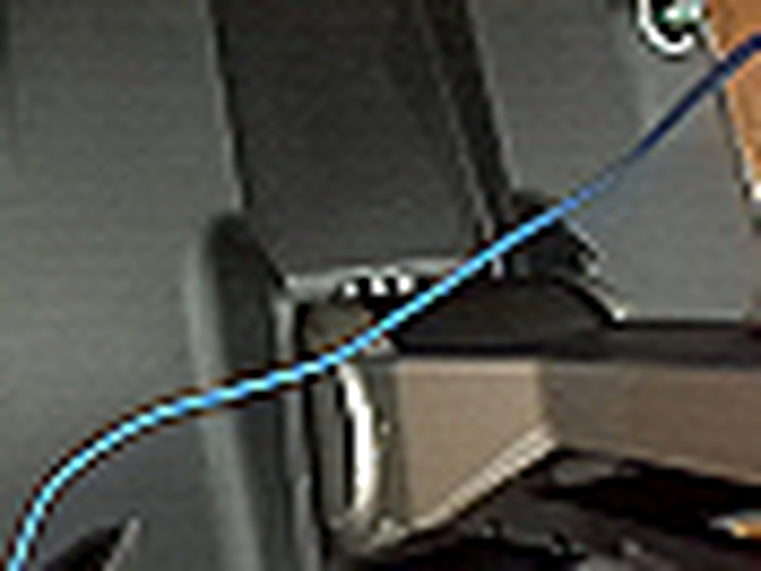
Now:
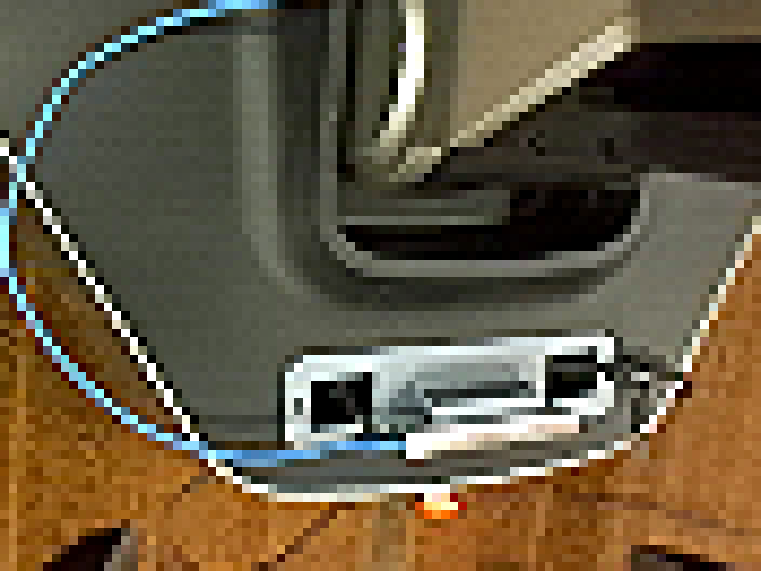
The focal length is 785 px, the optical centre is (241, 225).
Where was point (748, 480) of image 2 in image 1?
out of view
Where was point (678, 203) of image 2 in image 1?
hidden
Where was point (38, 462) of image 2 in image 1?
out of view
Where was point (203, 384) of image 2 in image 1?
out of view
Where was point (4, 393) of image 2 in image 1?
out of view
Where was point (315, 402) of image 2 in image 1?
out of view
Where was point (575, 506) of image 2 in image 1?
out of view
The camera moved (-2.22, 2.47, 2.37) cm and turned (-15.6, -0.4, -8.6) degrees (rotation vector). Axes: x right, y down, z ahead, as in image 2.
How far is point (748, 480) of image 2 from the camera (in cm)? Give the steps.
Same point in image 1: out of view, so can't triangulate
Depth ≈ 107.0 cm
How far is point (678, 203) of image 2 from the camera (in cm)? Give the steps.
Same point in image 1: hidden, so can't triangulate
Depth ≈ 51.6 cm
